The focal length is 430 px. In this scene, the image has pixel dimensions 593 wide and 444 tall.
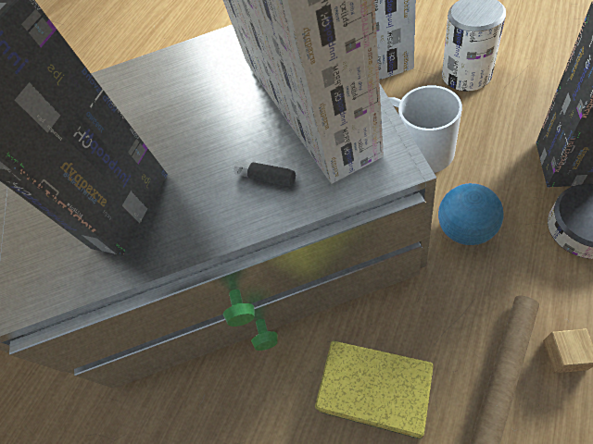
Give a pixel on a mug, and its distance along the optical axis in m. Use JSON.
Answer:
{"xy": [432, 115], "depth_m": 0.581}

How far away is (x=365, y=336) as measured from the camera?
1.588 feet

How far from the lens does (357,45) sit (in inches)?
10.99

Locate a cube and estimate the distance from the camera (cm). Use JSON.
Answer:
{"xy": [571, 351], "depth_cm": 40.1}

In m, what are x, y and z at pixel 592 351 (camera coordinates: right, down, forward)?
(0.282, 0.124, 0.397)

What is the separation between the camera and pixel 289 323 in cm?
51.1

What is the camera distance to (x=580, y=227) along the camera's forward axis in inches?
18.07

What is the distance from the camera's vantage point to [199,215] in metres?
0.392

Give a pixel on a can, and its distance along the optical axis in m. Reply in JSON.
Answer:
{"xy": [592, 221], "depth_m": 0.459}

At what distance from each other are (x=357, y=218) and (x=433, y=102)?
0.276 metres

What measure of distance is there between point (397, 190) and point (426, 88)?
0.799ft

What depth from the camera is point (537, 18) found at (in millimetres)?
686

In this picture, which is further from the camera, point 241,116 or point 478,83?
point 478,83

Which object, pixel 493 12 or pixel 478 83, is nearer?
pixel 493 12

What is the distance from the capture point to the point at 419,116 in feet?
1.917

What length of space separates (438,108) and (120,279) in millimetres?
435

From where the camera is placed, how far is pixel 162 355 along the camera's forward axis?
0.469 metres

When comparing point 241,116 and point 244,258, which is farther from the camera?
point 241,116

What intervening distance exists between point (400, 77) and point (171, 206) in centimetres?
44.7

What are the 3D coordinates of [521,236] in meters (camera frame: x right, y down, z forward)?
(0.269, 0.017, 0.504)
